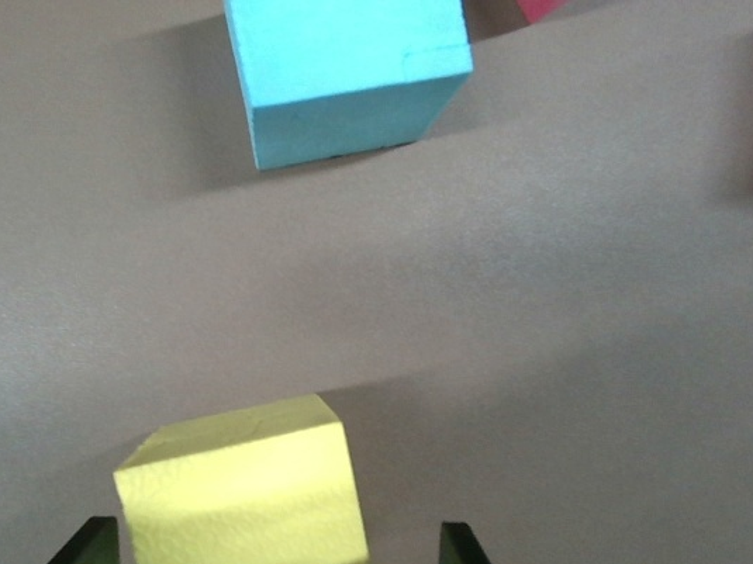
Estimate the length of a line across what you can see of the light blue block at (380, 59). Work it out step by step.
Real size ~ 6.3 cm
Opposite edges: (241, 86), (471, 42)
Apparent size = sqrt((471 - 241)**2 + (86 - 42)**2) = 234 px
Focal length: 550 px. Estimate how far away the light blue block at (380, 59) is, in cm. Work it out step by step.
Distance from the camera = focal length * real size / apparent size = 550 * 6.3 / 234 = 14.8 cm
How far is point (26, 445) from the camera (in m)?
0.198
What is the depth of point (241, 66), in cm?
15.1
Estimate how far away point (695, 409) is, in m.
0.220
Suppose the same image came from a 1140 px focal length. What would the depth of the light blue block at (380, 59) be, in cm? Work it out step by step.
Distance from the camera = focal length * real size / apparent size = 1140 * 6.3 / 234 = 30.7 cm
